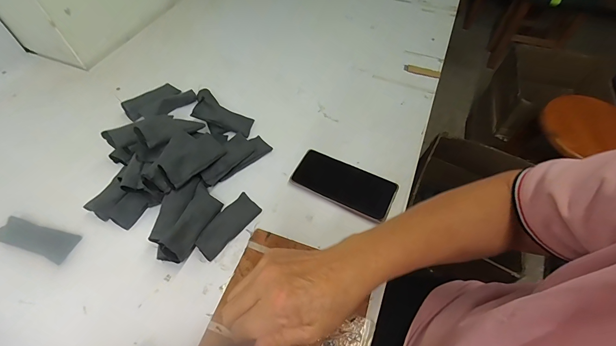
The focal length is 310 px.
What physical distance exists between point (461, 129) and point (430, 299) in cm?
131.0

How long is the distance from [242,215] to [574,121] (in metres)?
0.91

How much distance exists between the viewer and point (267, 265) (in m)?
0.23

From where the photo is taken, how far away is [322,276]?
8.87 inches

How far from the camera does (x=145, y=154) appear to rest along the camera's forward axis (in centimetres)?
45.9

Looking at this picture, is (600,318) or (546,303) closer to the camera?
(600,318)

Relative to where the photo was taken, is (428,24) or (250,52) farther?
(250,52)

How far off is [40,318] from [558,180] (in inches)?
22.87

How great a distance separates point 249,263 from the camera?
1.361 feet

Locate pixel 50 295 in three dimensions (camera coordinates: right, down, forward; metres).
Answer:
(-0.333, 0.159, 0.398)

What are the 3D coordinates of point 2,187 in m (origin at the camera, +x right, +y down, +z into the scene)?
(-0.487, 0.024, 0.489)

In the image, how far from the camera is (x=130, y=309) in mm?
391

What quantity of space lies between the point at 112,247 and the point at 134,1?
0.62 m

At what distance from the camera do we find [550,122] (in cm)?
82.6

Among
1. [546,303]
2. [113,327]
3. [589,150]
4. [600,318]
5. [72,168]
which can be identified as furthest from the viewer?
[589,150]

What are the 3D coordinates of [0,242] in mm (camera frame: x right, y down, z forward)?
(-428, 97, 428)

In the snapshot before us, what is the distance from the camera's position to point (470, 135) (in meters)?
1.66

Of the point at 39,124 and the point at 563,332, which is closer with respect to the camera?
the point at 563,332

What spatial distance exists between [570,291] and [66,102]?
0.84 m

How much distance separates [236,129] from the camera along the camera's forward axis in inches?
21.51

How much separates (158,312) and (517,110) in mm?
1227

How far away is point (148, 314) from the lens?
0.39 metres

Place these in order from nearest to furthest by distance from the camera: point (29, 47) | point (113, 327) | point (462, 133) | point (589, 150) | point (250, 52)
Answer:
point (113, 327)
point (29, 47)
point (589, 150)
point (250, 52)
point (462, 133)
